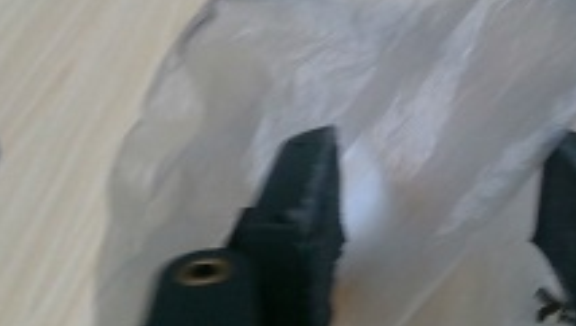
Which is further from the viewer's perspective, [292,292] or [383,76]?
[383,76]

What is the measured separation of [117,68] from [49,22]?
0.07 metres

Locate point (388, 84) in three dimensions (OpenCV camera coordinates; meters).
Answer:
(0.027, -0.021, 0.155)

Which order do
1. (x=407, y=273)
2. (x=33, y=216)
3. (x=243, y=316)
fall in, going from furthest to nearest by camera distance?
(x=33, y=216) → (x=407, y=273) → (x=243, y=316)

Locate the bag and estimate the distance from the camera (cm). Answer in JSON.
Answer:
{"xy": [466, 57], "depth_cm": 14.3}

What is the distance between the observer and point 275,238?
7.5 centimetres

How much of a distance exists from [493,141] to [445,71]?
31mm

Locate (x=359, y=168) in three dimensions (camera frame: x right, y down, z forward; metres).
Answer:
(0.018, 0.001, 0.144)

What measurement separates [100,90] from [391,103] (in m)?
0.28

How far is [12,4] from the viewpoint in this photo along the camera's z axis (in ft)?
1.43

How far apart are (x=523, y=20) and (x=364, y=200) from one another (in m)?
0.06

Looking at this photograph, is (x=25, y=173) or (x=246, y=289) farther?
(x=25, y=173)

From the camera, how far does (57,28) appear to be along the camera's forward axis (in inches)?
16.46

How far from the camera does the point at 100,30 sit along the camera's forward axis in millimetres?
410

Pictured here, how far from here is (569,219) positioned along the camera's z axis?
86 mm

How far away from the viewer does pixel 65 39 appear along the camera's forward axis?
0.41 meters

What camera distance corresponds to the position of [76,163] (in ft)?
1.21

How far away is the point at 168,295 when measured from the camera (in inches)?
2.75
